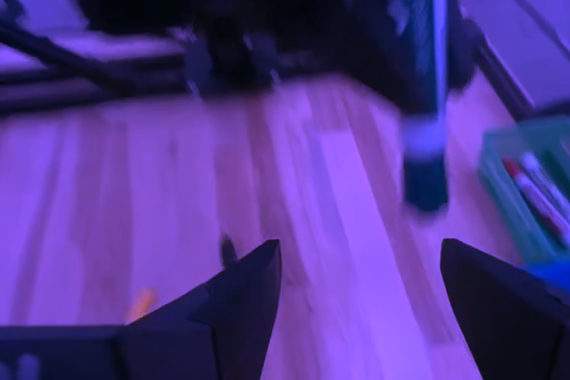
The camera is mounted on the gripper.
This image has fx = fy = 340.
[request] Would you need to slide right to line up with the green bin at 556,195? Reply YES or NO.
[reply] YES
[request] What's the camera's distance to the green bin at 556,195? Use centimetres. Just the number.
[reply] 37.6
